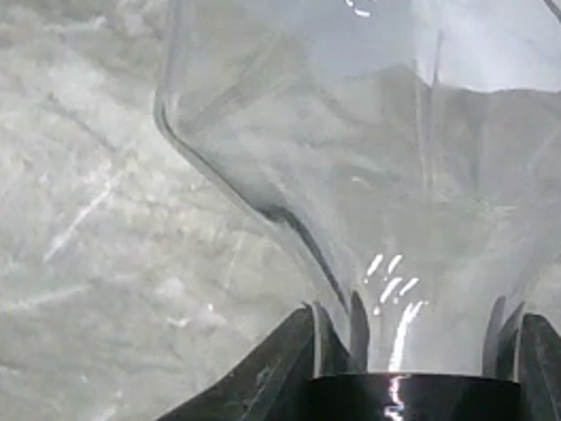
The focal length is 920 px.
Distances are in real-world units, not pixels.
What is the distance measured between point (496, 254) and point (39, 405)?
0.731 feet

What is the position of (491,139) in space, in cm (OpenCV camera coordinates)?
(2.8, -0.9, 11.9)

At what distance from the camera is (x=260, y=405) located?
102 mm

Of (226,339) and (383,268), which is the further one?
(226,339)

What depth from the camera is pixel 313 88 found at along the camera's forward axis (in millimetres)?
122

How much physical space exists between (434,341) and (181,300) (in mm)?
182

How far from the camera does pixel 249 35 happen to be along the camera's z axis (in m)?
0.126

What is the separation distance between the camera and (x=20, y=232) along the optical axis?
0.300 m

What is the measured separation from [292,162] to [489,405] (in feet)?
0.133

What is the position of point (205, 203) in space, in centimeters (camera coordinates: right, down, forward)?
(-2.1, -0.2, 28.4)

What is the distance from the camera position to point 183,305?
0.957 feet

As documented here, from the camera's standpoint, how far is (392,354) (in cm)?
11.6

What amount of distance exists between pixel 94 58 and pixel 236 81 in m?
0.165

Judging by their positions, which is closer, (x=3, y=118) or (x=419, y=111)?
(x=419, y=111)

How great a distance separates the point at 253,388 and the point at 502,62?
0.052 meters

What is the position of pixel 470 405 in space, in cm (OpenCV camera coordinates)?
(2.3, 2.4, 11.1)

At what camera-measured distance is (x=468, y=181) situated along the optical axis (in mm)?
119

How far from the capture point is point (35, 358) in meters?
0.307

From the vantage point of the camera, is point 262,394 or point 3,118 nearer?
point 262,394

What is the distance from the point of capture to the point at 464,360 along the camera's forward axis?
11.6cm
